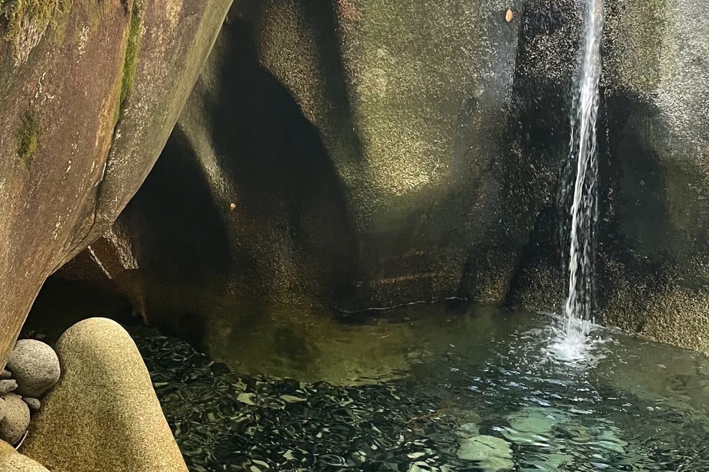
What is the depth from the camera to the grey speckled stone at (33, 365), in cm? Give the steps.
Edge pixels: (33, 339), (33, 397)
Real span parallel to the image plane ≈ 28.9 cm
Apparent span = 397 - 339 = 58 px
Focal length ≈ 810 px
Depth = focal length × real span / apparent span = 810 × 28.9 / 58 = 403.6 cm
